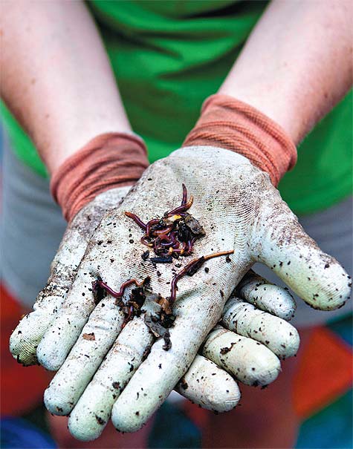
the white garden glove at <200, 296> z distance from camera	473mm.
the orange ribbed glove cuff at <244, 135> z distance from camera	539mm.
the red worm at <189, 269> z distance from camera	478mm.
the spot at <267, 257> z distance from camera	471mm.
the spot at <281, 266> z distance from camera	465mm.
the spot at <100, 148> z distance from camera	572mm.
